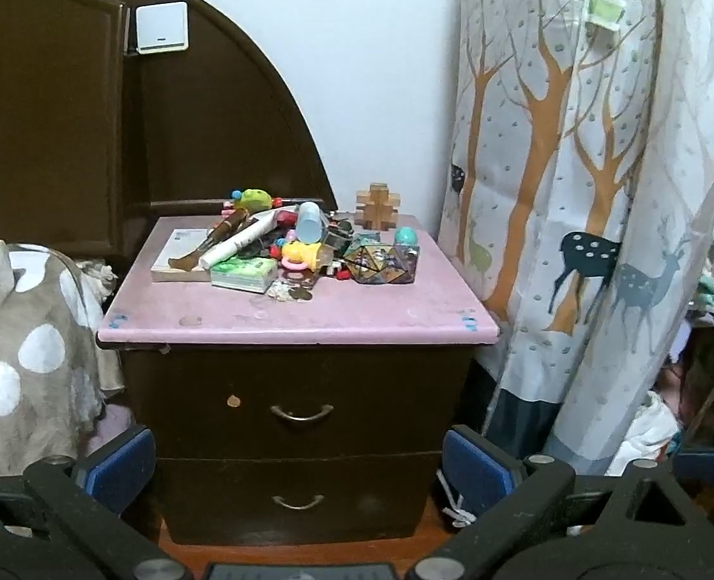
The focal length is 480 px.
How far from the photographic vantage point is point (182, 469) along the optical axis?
0.616 m

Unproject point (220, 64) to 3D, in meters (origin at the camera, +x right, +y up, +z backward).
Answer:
(-0.212, 0.370, -0.695)

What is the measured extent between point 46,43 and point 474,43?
619 mm

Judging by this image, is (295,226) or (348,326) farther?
(295,226)

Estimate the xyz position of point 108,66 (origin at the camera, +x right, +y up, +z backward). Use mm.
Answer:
(-346, 331, -569)

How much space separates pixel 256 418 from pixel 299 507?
0.185m

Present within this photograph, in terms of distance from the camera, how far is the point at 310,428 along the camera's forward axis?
1.994 feet

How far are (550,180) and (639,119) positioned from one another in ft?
0.431

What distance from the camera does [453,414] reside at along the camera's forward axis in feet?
2.139

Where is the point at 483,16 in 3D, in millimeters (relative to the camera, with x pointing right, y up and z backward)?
(175, 359, -541)

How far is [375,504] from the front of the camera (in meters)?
0.728

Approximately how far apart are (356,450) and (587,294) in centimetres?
37.4

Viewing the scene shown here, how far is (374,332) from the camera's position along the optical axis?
54.1 centimetres

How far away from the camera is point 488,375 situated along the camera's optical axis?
2.106 ft

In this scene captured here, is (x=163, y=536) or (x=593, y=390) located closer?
(x=593, y=390)

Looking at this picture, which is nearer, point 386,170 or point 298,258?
point 298,258

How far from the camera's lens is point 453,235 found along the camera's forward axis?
0.713 m

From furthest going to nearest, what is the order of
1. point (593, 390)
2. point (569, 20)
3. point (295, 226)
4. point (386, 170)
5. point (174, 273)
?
point (386, 170) → point (295, 226) → point (174, 273) → point (593, 390) → point (569, 20)

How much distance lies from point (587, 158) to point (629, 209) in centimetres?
8.4

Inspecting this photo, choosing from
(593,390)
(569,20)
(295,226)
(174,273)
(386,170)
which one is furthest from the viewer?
(386,170)

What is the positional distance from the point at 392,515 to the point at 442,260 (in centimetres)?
43.3

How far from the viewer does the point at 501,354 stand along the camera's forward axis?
614 millimetres

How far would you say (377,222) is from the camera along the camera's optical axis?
2.649 ft
